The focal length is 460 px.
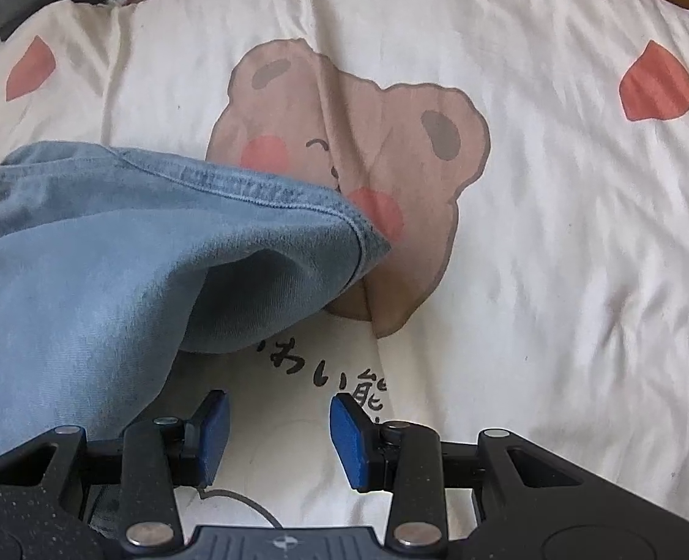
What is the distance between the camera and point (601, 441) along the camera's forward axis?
19.4 centimetres

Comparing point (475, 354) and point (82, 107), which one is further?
point (82, 107)

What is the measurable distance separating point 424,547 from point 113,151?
0.998 ft

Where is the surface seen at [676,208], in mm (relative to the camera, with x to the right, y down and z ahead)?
(200, -44, 216)

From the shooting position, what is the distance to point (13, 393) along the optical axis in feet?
0.664

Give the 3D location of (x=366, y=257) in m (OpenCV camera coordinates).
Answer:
(0.010, -0.010, 0.210)

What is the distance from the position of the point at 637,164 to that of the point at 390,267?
0.169 m

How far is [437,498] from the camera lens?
0.067 m

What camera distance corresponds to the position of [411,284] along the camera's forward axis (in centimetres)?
24.8

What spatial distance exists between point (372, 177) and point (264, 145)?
8.3 centimetres

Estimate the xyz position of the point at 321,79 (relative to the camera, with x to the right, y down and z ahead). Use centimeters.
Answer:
(-1.3, -14.0, 29.6)

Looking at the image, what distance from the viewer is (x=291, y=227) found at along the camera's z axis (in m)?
0.185

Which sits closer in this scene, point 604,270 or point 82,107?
point 604,270

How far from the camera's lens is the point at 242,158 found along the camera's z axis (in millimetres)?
302

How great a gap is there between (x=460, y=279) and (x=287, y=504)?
6.11 inches

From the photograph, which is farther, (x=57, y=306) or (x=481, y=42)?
(x=481, y=42)

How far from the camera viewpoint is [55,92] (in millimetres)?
364

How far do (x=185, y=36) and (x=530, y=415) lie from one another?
1.311ft

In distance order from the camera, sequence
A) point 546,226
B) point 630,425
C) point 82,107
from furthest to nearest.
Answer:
point 82,107, point 546,226, point 630,425

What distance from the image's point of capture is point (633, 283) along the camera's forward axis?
0.214 metres

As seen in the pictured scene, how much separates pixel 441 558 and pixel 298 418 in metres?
0.195

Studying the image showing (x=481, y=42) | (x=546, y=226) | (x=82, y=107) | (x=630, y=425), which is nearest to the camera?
(x=630, y=425)

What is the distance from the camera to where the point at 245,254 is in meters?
0.181
